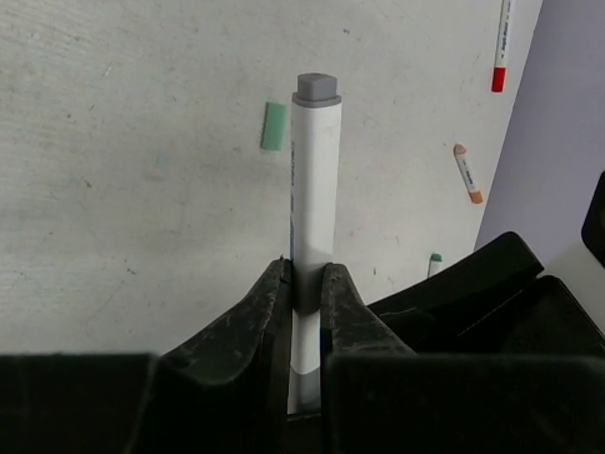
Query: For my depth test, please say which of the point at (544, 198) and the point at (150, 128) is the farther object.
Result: the point at (544, 198)
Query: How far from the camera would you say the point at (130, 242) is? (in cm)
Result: 27.2 centimeters
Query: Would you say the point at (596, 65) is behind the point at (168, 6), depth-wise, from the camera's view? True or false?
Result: true
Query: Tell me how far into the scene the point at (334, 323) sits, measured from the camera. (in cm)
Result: 9.4 centimeters
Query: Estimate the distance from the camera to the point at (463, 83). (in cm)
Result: 53.1 centimeters
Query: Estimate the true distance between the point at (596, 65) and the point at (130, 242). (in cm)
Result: 67.5 centimeters
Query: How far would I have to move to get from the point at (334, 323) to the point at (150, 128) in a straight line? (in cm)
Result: 20.2 centimeters
